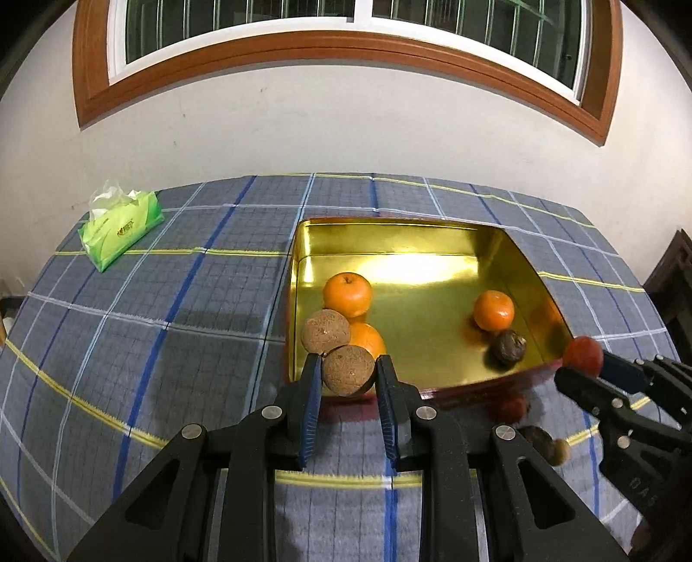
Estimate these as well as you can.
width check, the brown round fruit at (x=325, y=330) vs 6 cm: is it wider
Nope.

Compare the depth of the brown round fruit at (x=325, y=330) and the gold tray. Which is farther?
The gold tray.

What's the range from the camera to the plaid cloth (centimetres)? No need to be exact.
20 cm.

